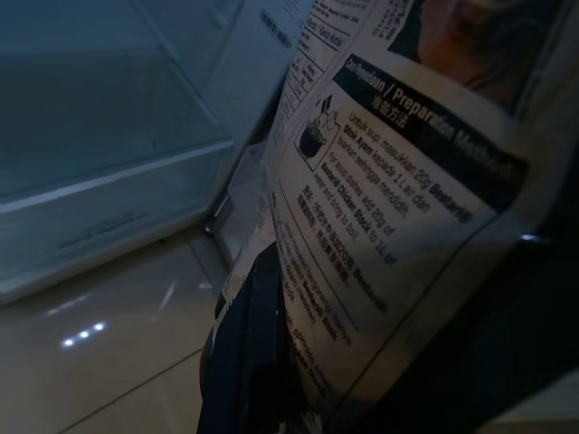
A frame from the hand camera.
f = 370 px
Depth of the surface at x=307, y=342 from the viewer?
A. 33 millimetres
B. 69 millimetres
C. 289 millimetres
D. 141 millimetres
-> B
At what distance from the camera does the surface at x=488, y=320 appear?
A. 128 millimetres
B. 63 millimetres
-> B
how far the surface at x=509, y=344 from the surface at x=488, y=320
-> 5 millimetres.
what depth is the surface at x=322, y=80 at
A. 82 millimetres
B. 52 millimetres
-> A
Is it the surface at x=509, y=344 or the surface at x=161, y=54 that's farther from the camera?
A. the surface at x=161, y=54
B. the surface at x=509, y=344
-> A
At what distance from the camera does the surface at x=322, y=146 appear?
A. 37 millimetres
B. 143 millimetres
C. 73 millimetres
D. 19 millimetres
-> C
